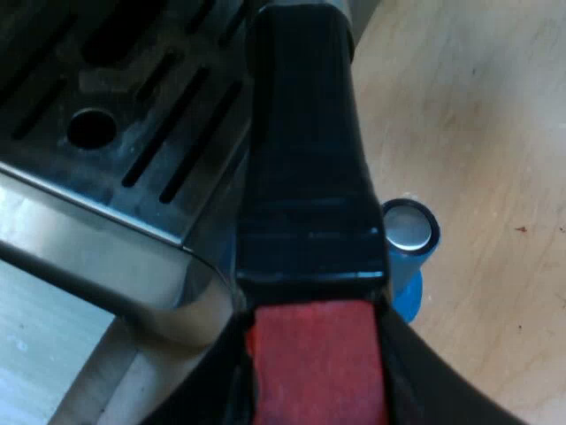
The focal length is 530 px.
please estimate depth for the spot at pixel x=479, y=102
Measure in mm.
311 millimeters.
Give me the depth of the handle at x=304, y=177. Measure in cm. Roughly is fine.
10 centimeters.
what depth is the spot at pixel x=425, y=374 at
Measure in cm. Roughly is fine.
8 centimeters.
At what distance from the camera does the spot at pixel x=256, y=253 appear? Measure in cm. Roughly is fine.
9 centimeters.
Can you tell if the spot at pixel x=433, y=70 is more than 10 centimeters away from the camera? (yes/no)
Yes.
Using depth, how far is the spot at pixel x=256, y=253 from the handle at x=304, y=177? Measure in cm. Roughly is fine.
2 centimeters.
